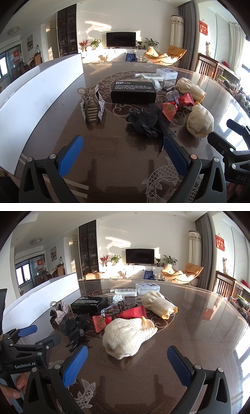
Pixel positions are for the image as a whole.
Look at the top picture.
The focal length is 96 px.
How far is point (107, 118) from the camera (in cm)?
19.9
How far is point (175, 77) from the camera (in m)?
0.382
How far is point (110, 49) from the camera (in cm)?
243.3
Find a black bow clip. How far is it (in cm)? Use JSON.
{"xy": [143, 121], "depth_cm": 15.5}
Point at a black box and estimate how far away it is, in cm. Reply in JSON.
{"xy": [133, 92], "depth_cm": 21.7}
